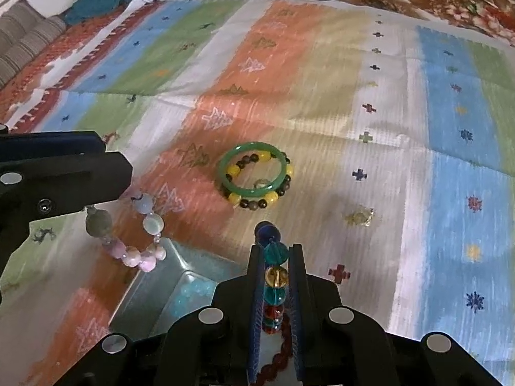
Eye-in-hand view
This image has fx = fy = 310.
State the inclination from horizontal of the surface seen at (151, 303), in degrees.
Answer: 87
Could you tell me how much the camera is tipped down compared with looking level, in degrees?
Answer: 56
